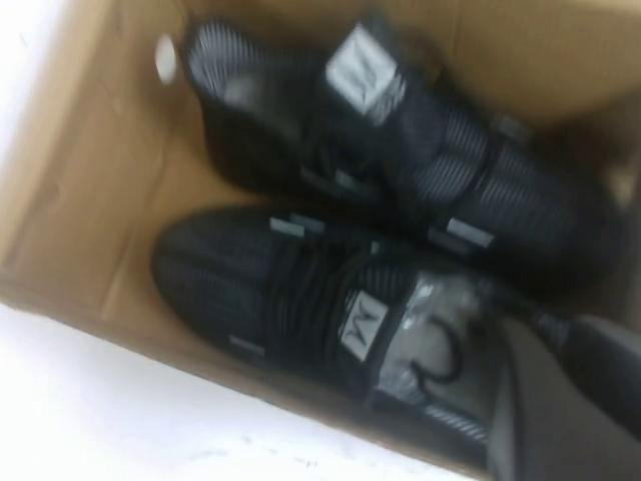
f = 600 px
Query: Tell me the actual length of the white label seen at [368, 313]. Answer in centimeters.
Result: 2.8 centimetres
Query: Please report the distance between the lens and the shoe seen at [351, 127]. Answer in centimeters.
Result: 31.8 centimetres
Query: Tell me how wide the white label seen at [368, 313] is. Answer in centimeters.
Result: 1.7 centimetres
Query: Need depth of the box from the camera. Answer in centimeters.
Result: 36.6 centimetres
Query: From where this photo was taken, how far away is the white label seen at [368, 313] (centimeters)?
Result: 29.5 centimetres
